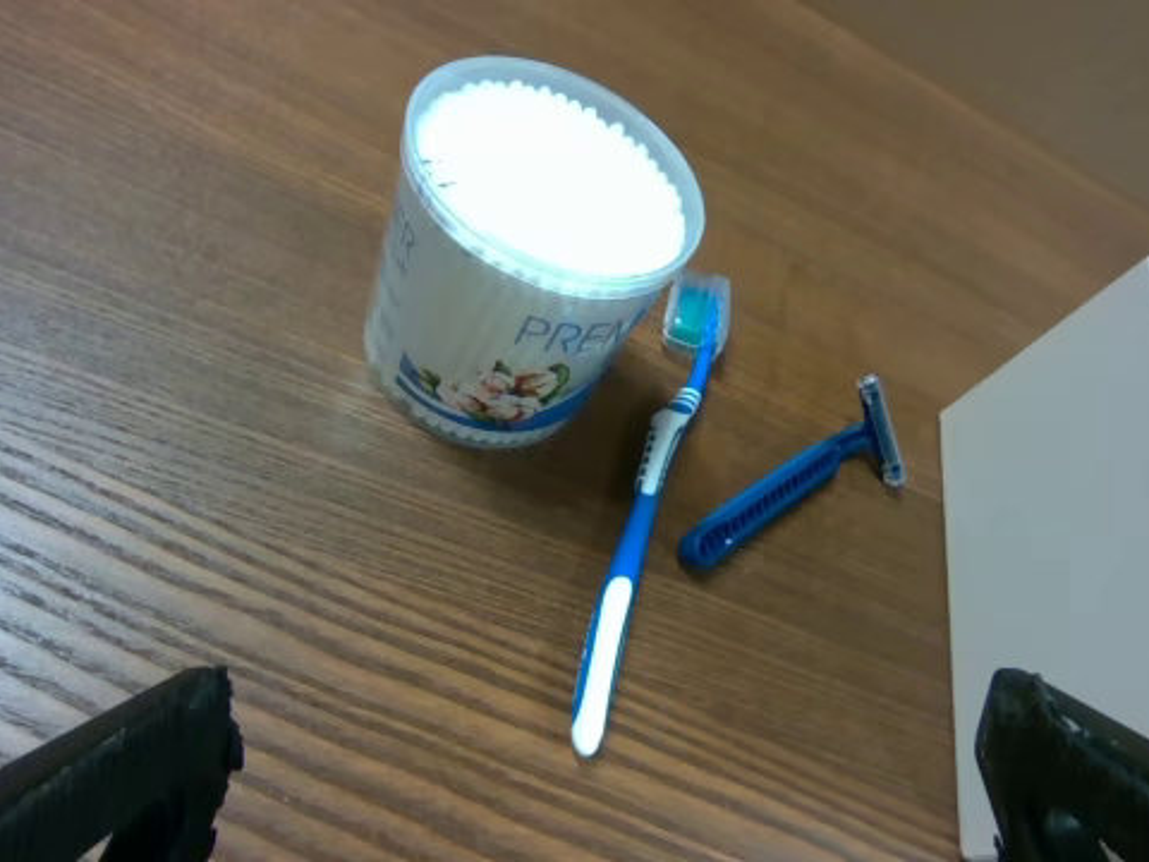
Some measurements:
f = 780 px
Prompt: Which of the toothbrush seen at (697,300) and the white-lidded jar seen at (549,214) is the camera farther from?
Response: toothbrush

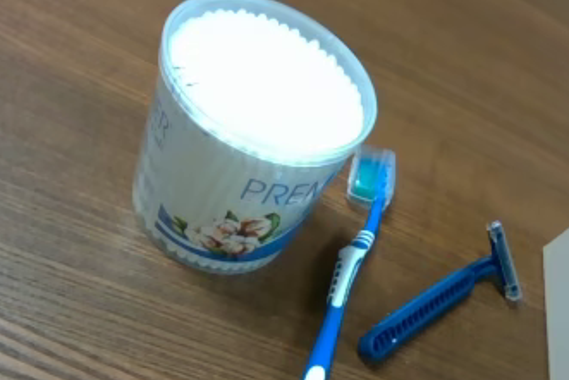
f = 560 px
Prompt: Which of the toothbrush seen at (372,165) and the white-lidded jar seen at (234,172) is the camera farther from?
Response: toothbrush

